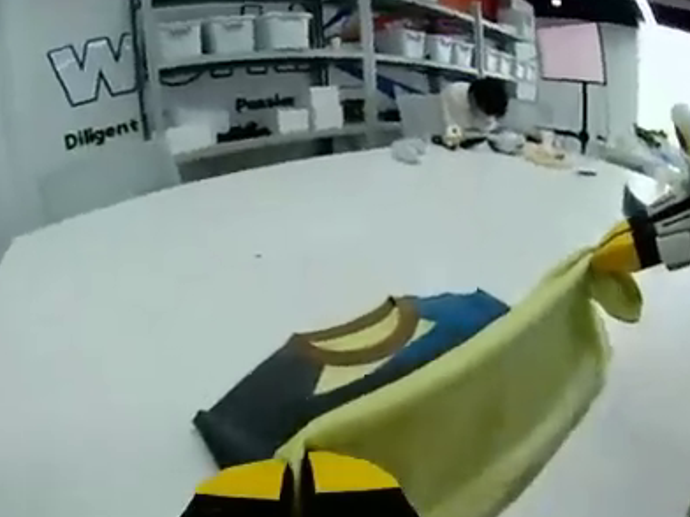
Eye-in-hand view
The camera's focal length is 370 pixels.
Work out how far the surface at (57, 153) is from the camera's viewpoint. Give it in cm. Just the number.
185.6
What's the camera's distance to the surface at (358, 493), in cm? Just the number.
7.9
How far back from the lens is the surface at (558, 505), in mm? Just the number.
182
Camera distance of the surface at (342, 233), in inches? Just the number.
23.8
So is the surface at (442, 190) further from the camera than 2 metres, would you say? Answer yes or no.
No
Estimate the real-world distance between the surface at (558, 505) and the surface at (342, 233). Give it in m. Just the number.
0.494
